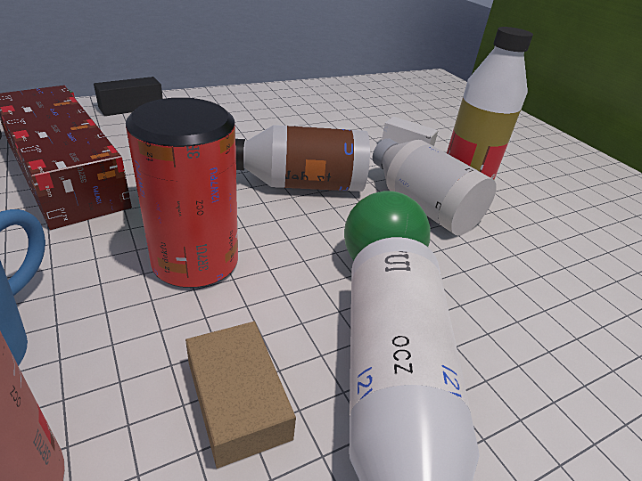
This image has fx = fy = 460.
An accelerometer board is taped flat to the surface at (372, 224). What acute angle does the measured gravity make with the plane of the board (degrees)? 40°
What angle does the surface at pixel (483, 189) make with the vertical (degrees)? 0°
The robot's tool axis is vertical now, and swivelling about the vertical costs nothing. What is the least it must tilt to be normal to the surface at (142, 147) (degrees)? 90°
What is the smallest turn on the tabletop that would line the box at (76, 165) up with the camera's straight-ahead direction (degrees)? 41°
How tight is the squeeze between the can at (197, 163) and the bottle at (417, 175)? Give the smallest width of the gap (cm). 16 cm
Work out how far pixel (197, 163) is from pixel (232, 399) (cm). 14 cm
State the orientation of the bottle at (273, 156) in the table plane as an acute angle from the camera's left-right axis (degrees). 3°
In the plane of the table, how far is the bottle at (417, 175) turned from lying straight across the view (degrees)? 53°
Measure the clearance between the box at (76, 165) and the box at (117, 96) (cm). 5 cm
